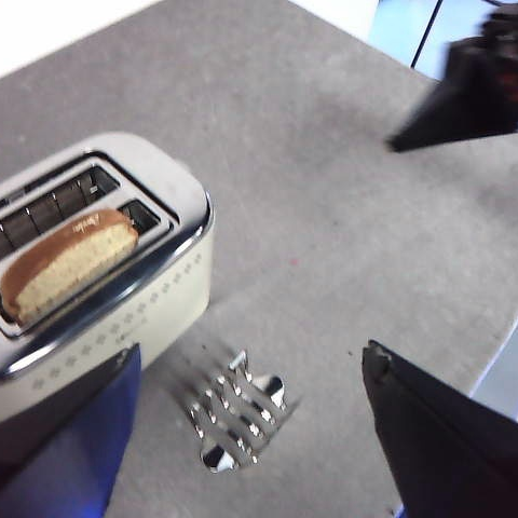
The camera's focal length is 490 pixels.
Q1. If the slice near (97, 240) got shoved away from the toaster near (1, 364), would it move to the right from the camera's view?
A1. yes

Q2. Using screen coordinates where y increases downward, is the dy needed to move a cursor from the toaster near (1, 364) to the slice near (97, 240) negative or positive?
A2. negative

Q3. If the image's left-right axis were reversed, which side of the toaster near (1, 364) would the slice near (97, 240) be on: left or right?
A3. left

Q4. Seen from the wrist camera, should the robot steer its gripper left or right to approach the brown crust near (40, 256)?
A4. left

